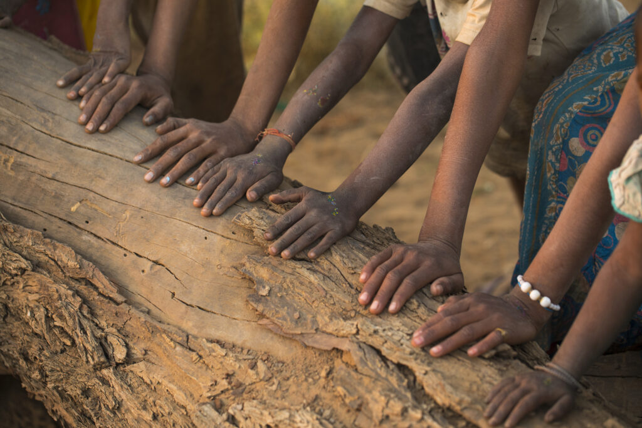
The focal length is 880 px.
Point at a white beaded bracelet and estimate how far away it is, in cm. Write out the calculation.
Pixel: (536, 294)
Opposite edges: (517, 279), (558, 310)
Apparent span = sqrt((558 - 517)^2 + (310 - 279)^2) = 51 px
Physical span ≈ 5.0 cm
Depth = focal length * physical span / apparent span = 880 * 5.0 / 51 = 86.3 cm
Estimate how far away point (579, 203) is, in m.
0.857
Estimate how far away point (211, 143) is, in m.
1.056
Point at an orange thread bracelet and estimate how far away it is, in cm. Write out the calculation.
Pixel: (276, 135)
Opposite edges: (259, 132), (296, 144)
Apparent span = sqrt((296 - 259)^2 + (144 - 132)^2) = 39 px
Physical span ≈ 4.7 cm
Depth = focal length * physical span / apparent span = 880 * 4.7 / 39 = 106.1 cm
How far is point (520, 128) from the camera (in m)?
1.335
